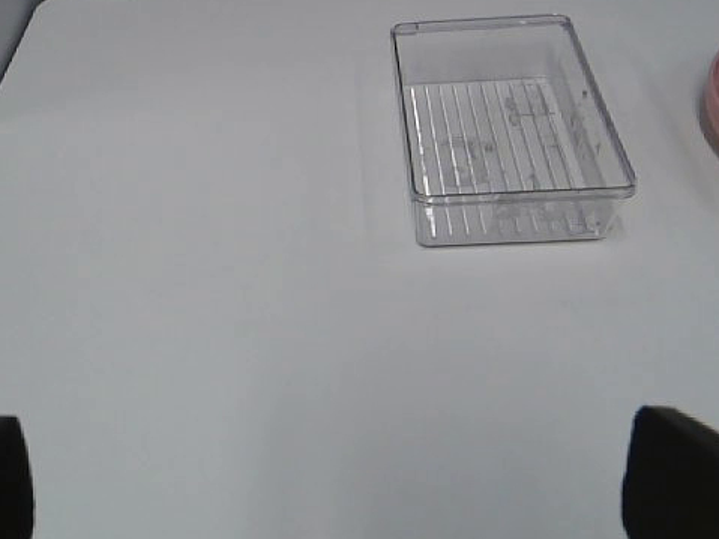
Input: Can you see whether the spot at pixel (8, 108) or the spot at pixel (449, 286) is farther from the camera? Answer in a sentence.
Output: My answer is the spot at pixel (8, 108).
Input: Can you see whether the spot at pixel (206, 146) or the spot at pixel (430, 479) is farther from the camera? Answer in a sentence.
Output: My answer is the spot at pixel (206, 146).
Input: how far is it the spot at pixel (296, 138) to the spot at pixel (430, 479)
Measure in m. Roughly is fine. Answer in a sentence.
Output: I'd say 0.28m.
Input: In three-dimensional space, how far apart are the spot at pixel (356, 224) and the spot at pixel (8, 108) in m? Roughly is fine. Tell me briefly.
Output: Roughly 0.31m.
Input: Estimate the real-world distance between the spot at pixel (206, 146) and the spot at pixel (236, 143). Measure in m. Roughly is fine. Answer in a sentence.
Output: The distance is about 0.02m.
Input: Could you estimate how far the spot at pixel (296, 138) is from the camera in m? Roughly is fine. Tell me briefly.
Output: Roughly 0.55m from the viewpoint.
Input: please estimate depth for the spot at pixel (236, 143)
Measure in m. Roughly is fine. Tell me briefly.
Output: About 0.55m from the camera.
